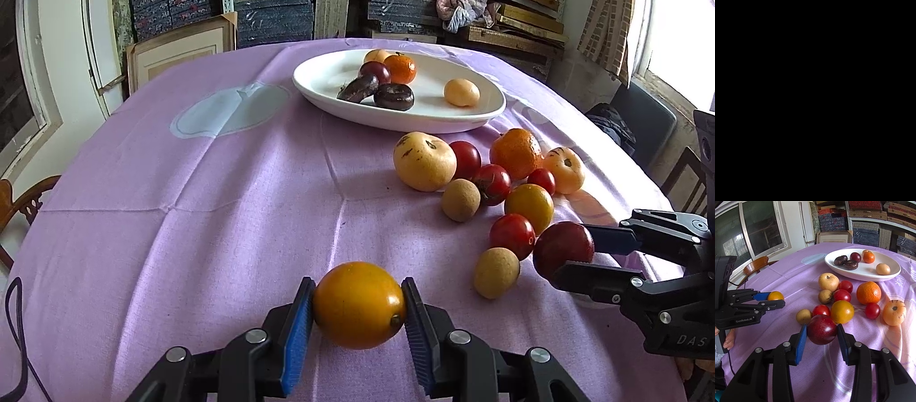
Question: In this image, which is closer: the dark red plum near (822, 329) or the spot at (787, 294)?
Answer: The dark red plum near (822, 329)

Question: What depth does the camera see the spot at (883, 289) at?
Answer: 0.174 m

Question: Say how far the spot at (822, 325) is from the dark red plum near (822, 329).
Answer: 0.005 m

Question: How far off is the spot at (801, 281) from whoever took this picture?
Answer: 0.275 m

Question: please estimate depth for the spot at (762, 266)
Answer: 0.921 m

Question: Give the 3D distance separating the spot at (883, 289) and the spot at (762, 266).
Answer: 1.142 m

Question: So how far away from us is the spot at (885, 321) in this picture?
Answer: 0.130 m

Question: Given the spot at (822, 325) and the spot at (806, 234), return the one farther from the camera.
Answer: The spot at (806, 234)

